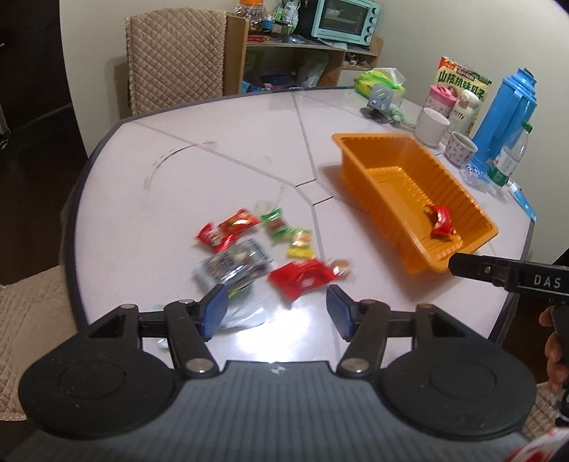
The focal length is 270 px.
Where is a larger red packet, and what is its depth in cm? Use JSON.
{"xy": [302, 277], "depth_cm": 28.3}
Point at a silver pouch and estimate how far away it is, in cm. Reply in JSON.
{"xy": [235, 264], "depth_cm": 28.5}
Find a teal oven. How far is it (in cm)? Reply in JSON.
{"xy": [344, 17], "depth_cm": 109.0}
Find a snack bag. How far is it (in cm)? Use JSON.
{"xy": [461, 78], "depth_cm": 60.5}
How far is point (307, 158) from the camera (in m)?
0.473
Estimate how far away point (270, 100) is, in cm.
62.0
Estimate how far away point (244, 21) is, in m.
0.807
